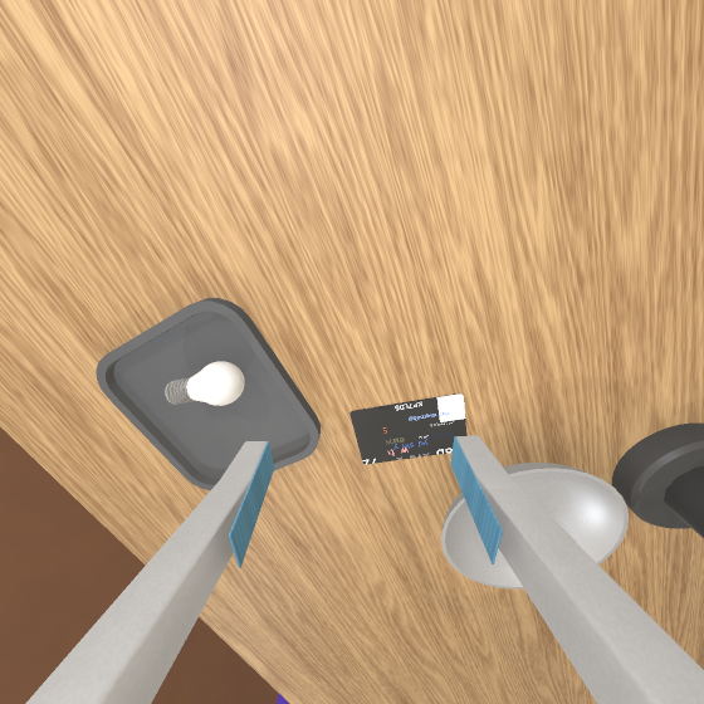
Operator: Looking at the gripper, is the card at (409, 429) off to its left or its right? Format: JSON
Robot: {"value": "right"}
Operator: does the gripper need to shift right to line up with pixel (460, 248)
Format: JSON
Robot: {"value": true}
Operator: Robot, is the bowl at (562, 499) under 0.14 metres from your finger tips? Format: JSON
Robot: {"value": false}
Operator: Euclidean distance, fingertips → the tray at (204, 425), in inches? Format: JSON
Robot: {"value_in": 6.4}
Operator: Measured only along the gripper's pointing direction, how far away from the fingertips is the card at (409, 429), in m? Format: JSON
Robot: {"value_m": 0.085}
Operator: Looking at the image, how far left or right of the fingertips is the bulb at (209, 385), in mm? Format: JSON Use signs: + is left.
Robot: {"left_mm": 94}
